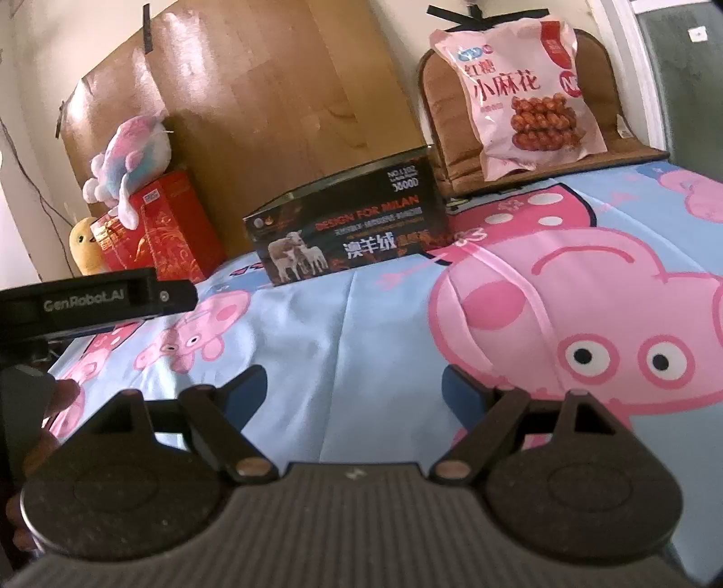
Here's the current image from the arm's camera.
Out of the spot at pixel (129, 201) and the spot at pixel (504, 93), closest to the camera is the spot at pixel (504, 93).
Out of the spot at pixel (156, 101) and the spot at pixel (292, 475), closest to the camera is the spot at pixel (292, 475).
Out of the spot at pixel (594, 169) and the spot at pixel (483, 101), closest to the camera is the spot at pixel (594, 169).
